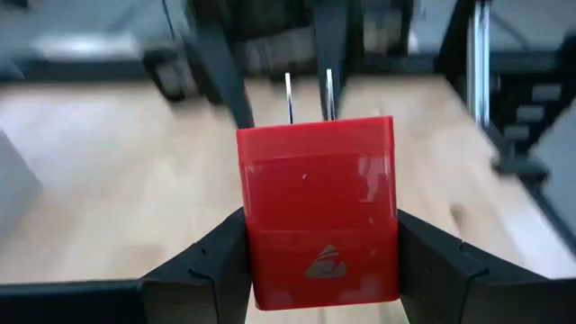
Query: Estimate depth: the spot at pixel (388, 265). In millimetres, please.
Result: 85 mm.
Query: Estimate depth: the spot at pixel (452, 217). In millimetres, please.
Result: 286 mm.
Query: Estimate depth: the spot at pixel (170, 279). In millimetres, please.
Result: 58 mm.
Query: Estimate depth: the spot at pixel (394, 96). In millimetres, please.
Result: 431 mm.
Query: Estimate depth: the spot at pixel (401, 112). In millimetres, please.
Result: 405 mm.
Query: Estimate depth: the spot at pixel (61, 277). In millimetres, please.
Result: 255 mm.
